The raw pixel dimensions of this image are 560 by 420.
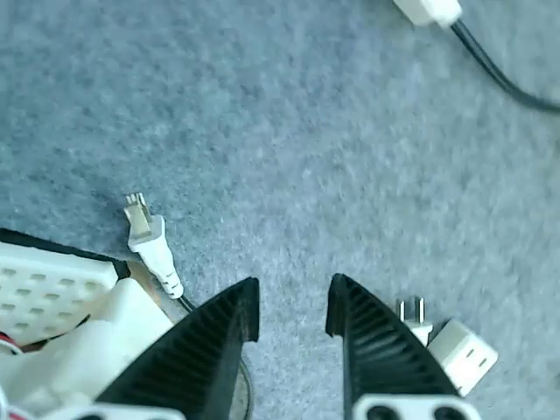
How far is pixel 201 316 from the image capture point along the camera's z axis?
0.105m

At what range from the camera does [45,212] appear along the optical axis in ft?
0.596

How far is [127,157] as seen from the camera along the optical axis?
181mm

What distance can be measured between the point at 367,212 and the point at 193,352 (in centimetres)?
14.0

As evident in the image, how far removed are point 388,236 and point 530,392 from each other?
6.90 inches

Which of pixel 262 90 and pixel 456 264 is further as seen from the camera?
pixel 456 264

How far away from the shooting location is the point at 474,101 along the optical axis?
0.206m

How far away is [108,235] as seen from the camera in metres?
0.190

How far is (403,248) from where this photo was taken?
0.225m

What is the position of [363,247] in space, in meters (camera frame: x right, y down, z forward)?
(0.041, 0.020, 0.219)

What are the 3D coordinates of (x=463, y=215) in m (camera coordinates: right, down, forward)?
(0.098, 0.003, 0.225)

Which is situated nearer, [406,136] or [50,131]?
[50,131]

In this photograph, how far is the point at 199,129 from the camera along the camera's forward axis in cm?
18.4

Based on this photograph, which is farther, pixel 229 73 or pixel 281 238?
pixel 281 238

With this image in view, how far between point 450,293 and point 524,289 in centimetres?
5.2

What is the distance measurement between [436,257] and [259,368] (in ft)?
0.398

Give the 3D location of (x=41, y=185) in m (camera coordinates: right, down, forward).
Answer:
(-0.112, -0.011, 0.178)

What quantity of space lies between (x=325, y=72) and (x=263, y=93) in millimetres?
31

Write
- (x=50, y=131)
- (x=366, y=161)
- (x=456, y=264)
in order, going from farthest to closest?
1. (x=456, y=264)
2. (x=366, y=161)
3. (x=50, y=131)

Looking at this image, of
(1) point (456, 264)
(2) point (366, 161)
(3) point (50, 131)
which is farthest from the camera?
(1) point (456, 264)

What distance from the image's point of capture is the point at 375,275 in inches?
8.88

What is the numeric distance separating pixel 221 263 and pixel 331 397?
116 millimetres

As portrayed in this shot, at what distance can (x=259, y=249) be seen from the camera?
0.681 feet
